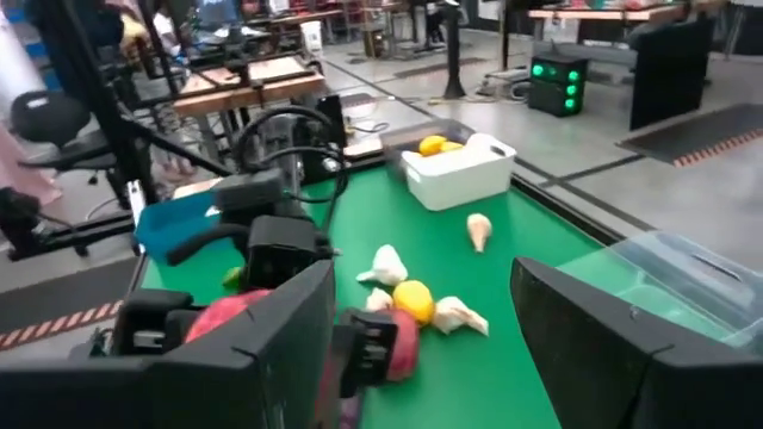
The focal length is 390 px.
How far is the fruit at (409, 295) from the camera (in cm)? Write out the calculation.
Real size ≈ 5.6 cm
Endpoints: (397, 287), (432, 311)
Apparent size = √((432 - 397)² + (311 - 287)²) = 42 px
Distance = focal length · real size / apparent size = 390 · 5.6 / 42 = 52.0 cm
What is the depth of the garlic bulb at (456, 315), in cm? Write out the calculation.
Real size ≈ 6.0 cm
Endpoints: (436, 314), (482, 317)
Apparent size = √((482 - 436)² + (317 - 314)²) = 46 px
Distance = focal length · real size / apparent size = 390 · 6.0 / 46 = 50.9 cm
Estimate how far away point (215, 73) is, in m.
2.44
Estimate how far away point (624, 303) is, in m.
0.07
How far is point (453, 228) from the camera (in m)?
0.70
